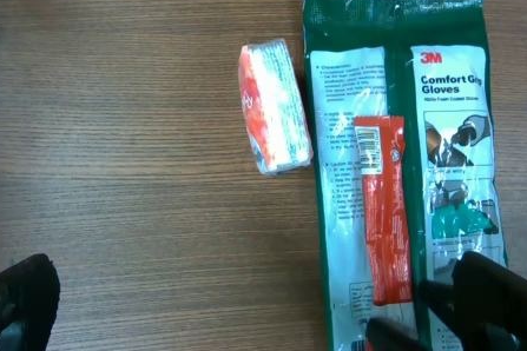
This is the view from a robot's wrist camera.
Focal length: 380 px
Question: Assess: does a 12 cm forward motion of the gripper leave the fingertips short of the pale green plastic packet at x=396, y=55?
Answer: Yes.

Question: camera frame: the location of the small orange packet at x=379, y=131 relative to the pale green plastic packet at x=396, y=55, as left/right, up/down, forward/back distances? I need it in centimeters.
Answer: 1.6 cm to the left, 5.3 cm down, 1.2 cm back.

